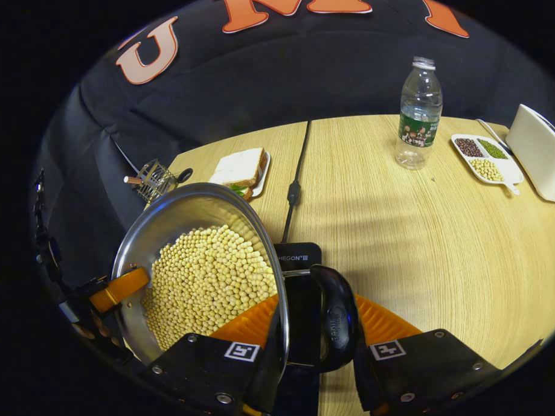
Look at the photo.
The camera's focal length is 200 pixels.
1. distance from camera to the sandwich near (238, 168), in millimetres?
About 383 millimetres
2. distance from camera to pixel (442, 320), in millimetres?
About 130 millimetres
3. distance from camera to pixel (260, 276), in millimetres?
About 183 millimetres
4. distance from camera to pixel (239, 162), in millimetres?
About 395 millimetres
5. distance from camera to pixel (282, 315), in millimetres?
About 102 millimetres
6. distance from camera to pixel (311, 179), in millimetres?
About 349 millimetres
